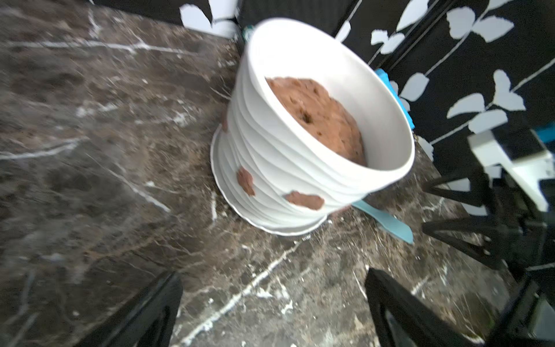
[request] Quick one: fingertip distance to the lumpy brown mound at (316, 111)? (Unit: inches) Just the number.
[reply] 8.3
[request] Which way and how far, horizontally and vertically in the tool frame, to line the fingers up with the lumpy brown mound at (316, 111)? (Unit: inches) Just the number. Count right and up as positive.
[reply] 2.3, 1.3
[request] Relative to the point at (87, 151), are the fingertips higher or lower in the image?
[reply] lower
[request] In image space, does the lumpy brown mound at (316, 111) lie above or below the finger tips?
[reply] above
